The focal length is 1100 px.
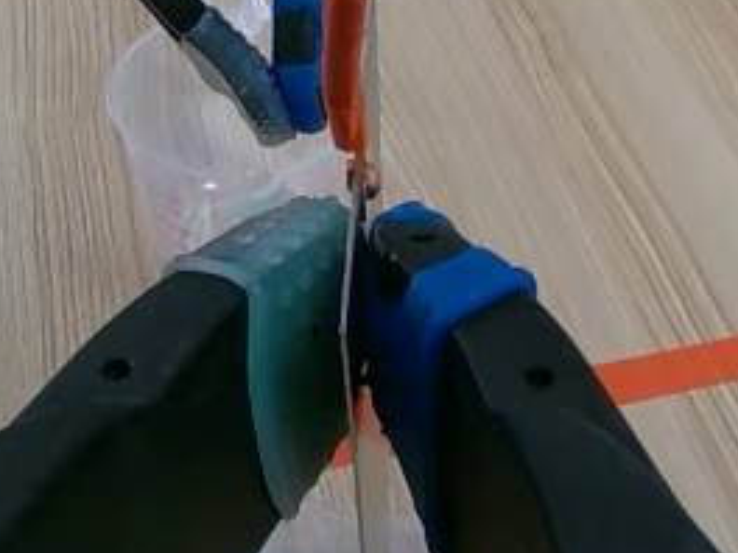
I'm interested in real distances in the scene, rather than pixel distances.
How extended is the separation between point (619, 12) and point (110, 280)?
30.5 centimetres

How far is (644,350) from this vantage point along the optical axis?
448 mm

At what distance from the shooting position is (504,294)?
10.1 cm

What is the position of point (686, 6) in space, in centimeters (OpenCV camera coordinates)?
(17.5, -14.9, 58.4)

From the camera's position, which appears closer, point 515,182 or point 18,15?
point 515,182

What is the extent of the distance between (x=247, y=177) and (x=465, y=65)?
0.456 ft

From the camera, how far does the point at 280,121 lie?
0.763 feet

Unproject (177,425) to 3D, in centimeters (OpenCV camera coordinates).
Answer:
(-1.5, 1.2, 9.1)

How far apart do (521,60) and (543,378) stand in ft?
1.578

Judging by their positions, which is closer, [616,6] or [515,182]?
[515,182]

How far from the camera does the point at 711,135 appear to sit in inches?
20.68

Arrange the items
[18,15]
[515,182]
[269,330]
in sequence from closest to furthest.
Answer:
[269,330] < [515,182] < [18,15]

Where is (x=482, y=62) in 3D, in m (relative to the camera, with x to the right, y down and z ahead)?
(0.058, -0.109, 0.549)

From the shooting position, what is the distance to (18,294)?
45.3 centimetres

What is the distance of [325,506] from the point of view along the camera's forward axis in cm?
40.2

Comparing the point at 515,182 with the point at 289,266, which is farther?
the point at 515,182

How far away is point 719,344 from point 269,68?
0.935 feet

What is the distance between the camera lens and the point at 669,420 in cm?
42.8

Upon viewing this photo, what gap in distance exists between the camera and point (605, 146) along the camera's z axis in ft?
1.700

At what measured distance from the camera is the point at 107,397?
8.6 centimetres

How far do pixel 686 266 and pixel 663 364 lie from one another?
0.054 metres

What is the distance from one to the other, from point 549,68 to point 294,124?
34.1 cm

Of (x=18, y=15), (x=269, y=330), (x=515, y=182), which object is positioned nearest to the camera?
(x=269, y=330)
